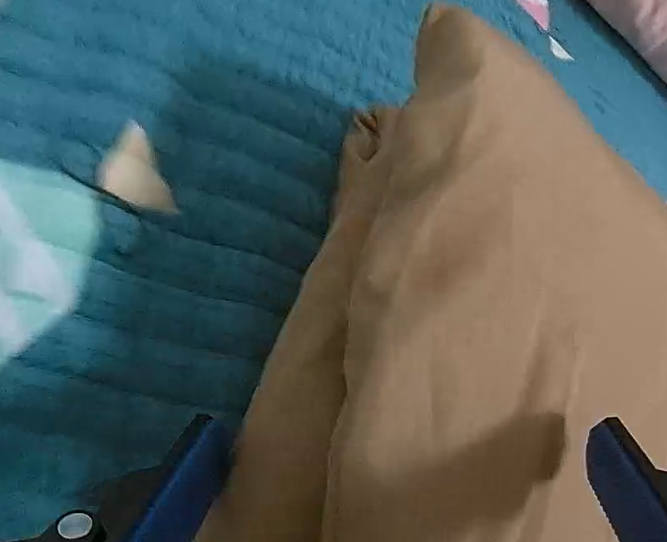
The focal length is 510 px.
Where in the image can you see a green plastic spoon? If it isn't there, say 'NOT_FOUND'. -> NOT_FOUND
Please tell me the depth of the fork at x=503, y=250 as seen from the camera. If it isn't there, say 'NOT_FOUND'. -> NOT_FOUND
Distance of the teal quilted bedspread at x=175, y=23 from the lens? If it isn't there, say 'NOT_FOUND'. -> The estimated depth of the teal quilted bedspread at x=175, y=23 from the camera is 17.7 cm.
